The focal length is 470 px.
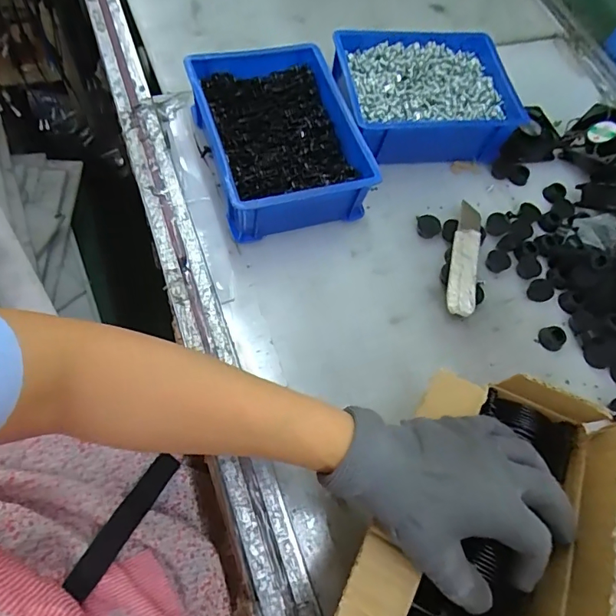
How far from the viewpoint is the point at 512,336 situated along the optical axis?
1.516ft

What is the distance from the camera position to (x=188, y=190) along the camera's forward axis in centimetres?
47.8

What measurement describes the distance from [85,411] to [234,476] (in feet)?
0.444

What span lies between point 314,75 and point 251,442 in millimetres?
404

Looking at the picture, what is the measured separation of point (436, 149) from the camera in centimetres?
52.3

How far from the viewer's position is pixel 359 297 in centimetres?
45.5

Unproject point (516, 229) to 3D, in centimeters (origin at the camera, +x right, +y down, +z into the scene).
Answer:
(22.8, -8.6, 50.9)

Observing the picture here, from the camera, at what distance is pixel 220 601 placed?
40.7 cm

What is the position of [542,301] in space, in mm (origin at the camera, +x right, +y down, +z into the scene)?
(241, -7, 480)

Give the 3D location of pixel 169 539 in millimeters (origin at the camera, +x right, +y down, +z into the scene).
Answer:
(-125, 209, 421)

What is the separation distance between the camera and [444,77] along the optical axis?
0.531 meters

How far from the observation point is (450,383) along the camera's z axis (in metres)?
0.352

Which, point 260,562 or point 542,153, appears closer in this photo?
point 260,562

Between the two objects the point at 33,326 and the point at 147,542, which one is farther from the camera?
the point at 147,542

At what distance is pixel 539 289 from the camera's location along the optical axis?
1.569 ft

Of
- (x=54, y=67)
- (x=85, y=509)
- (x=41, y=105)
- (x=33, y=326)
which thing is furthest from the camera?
(x=41, y=105)

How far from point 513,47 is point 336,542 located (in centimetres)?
67.1

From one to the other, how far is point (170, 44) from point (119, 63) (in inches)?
3.21

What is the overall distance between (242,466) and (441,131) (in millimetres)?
388

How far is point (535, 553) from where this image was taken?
273mm

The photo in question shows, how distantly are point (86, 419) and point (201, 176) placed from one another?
28.7cm

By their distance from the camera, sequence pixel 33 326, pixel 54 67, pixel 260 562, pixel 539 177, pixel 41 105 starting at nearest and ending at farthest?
1. pixel 33 326
2. pixel 260 562
3. pixel 539 177
4. pixel 54 67
5. pixel 41 105

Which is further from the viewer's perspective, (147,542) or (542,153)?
(542,153)
